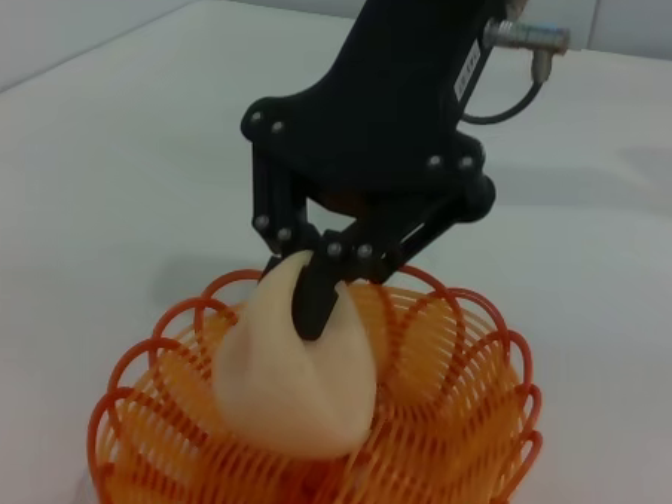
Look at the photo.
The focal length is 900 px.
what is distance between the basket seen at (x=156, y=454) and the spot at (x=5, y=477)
That's roughly 5.5cm.
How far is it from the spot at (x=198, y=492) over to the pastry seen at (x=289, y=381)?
Somewhere around 6.7cm.
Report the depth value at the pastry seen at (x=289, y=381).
Estimated at 27.4cm.
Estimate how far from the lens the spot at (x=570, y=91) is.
76.7cm or so.
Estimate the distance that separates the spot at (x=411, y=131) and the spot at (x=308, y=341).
7.4cm
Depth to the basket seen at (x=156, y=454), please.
The depth is 32.0cm.
